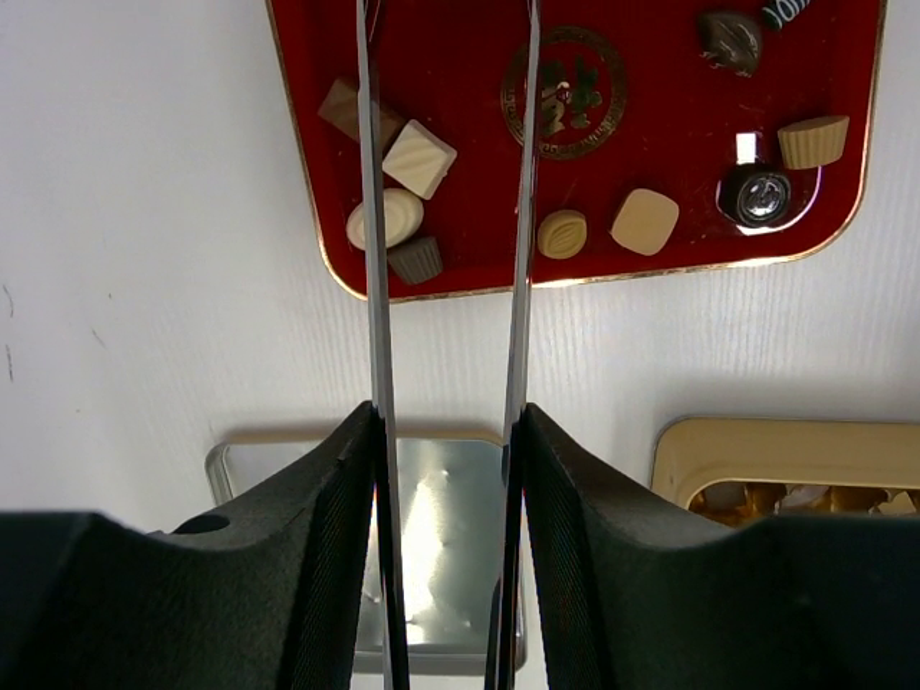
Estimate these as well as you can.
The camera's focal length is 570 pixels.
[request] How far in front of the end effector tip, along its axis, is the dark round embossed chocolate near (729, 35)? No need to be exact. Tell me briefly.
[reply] About 16 cm.
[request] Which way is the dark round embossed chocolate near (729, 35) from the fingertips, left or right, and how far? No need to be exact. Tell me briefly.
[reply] Something like 11 cm to the right.
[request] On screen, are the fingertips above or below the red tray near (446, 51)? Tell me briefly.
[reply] The fingertips appear below the red tray near (446, 51) in the frame.
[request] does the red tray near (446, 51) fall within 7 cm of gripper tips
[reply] No.
